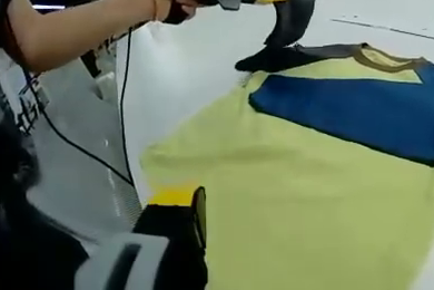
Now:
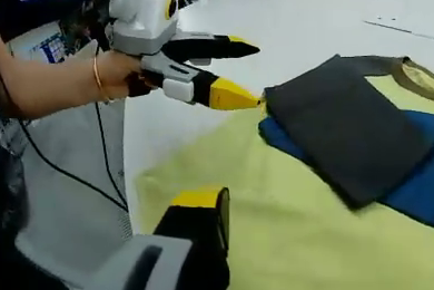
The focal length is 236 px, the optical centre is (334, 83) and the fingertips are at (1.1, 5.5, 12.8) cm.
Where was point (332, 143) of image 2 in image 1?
[308, 105]
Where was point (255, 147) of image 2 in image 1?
[246, 113]
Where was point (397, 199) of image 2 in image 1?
[362, 137]
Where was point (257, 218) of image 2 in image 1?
[252, 163]
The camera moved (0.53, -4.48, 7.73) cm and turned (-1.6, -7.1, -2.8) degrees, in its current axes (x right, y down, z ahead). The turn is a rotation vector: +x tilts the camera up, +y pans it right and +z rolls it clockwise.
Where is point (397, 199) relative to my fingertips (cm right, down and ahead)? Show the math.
Same point in image 1: (362, 137)
Lens distortion: too large to triangulate
Estimated depth ≈ 18.4 cm
Right of the camera ≈ 5.6 cm
Down from the camera ≈ 10.1 cm
From the fingertips = (right, down, depth) - fingertips = (5.6, 10.1, 18.4) - (1.1, 5.5, 12.8) = (4.5, 4.6, 5.6) cm
Between the fingers? no
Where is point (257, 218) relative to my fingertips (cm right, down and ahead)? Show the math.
Same point in image 1: (252, 163)
Lens distortion: too large to triangulate
Estimated depth ≈ 18.3 cm
Right of the camera ≈ -7.0 cm
Down from the camera ≈ 12.3 cm
From the fingertips = (right, down, depth) - fingertips = (-7.0, 12.3, 18.3) - (1.1, 5.5, 12.8) = (-8.1, 6.8, 5.5) cm
Between the fingers? no
